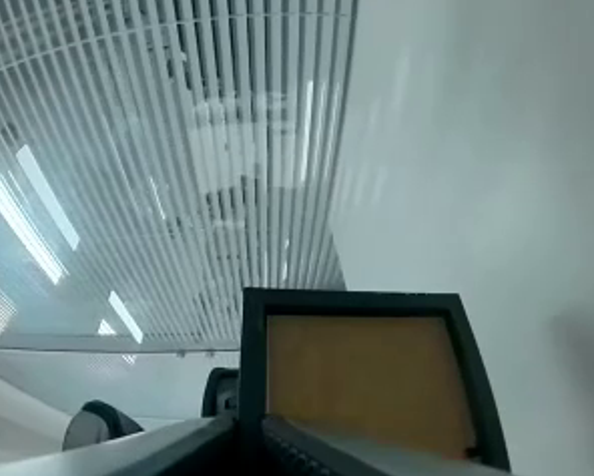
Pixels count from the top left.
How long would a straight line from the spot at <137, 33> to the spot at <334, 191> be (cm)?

About 42.5 cm

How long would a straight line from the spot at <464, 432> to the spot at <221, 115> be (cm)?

About 48.2 cm

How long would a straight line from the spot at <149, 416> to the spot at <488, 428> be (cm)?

About 216.4 cm

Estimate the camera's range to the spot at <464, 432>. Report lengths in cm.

About 10.8 cm

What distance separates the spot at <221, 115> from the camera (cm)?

About 45.6 cm

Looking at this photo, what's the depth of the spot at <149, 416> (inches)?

About 64.8 in

